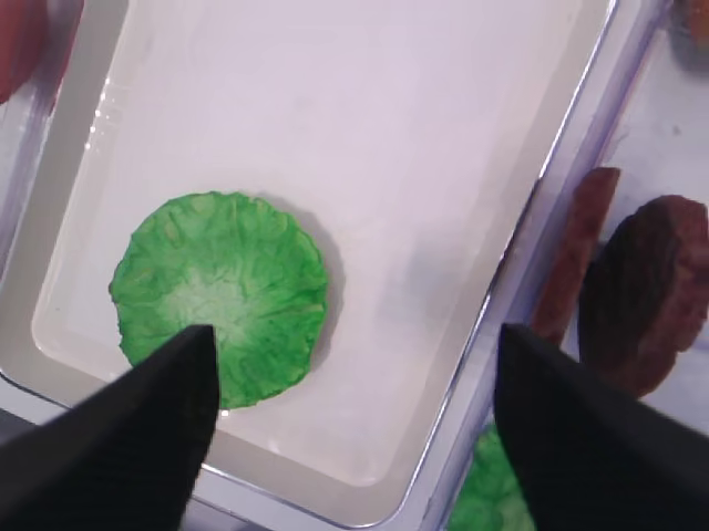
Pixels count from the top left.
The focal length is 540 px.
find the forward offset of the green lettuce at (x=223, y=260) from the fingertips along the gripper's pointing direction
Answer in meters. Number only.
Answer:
0.164
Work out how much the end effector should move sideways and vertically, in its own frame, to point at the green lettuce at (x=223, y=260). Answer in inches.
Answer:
2.8 left, 1.8 down
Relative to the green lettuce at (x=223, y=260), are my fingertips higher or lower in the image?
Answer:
lower
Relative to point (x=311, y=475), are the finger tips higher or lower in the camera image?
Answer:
higher
